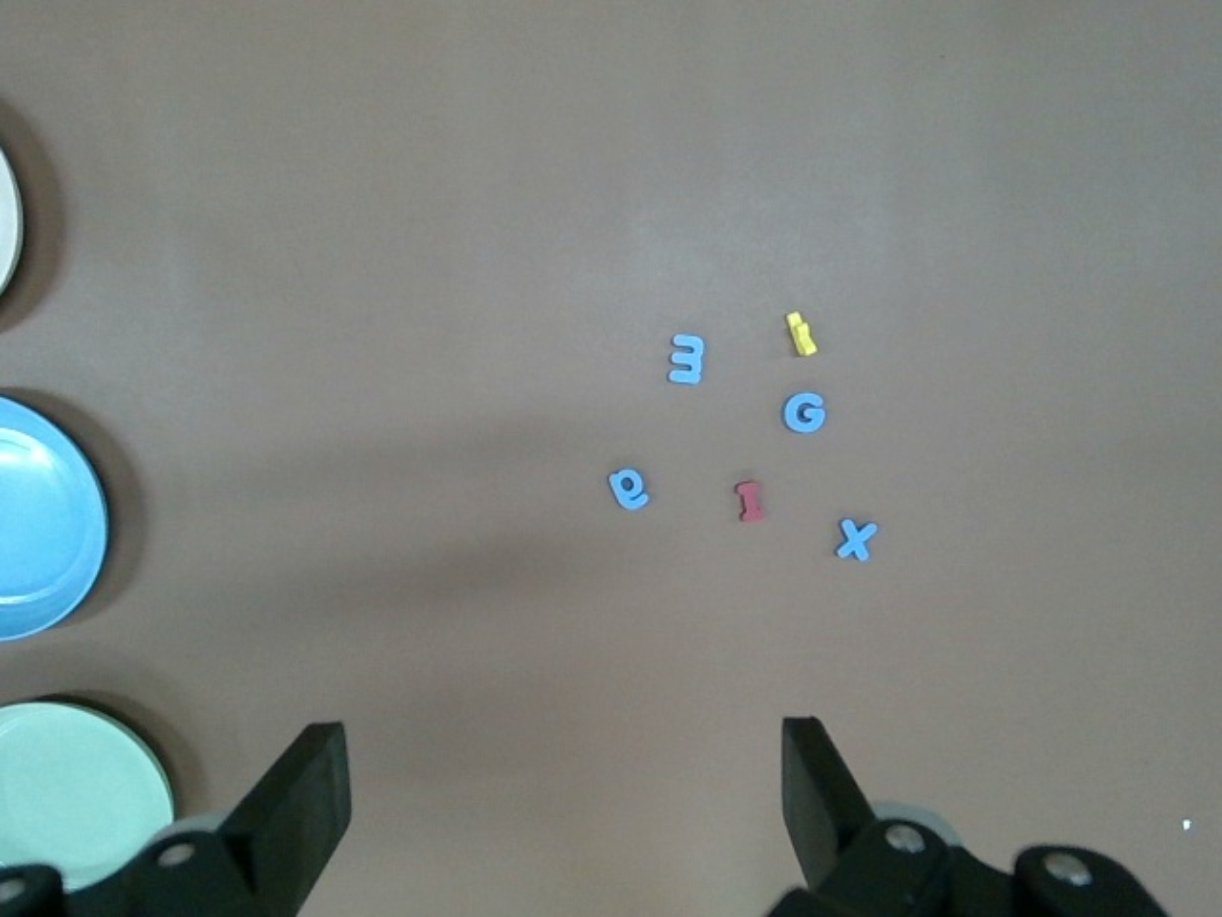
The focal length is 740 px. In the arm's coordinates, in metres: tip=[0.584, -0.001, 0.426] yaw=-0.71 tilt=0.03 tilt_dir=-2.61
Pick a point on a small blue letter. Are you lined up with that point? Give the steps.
Small blue letter: at (625, 482)
Going straight down, the gripper lands at: (601, 458)
Offset right in the picture ~ 0.018 m
Offset up in the picture ~ -0.020 m
Picture right, in the arm's axes = (cos(yaw), sin(yaw)) = (cos(-0.71), sin(-0.71)) = (0.758, -0.652)
Picture up, in the arm's axes = (-sin(yaw), cos(yaw)) = (0.652, 0.758)
Move = offset right * picture right + offset up * picture up = 0.018 * (0.758, -0.652) + (-0.020) * (0.652, 0.758) = (0.001, -0.027) m
New position = tip + move = (0.584, -0.001) + (0.001, -0.027) = (0.585, -0.028) m
Length of the move = sqrt(0.001**2 + (-0.027)**2) = 0.027 m
Lined up (within 0.02 m)? 0.027 >= 0.02, so no
